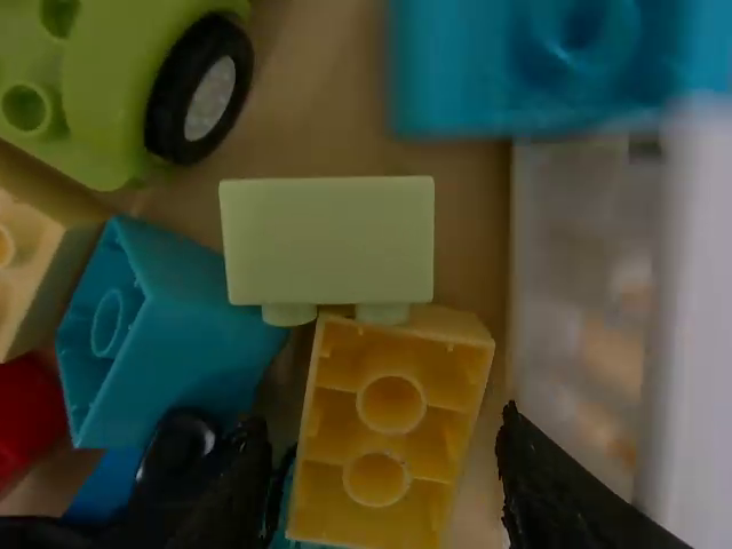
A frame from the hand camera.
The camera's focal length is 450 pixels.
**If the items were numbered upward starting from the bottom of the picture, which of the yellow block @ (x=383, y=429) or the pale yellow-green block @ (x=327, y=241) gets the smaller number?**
The yellow block.

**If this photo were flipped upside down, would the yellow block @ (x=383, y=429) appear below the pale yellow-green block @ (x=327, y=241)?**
No.

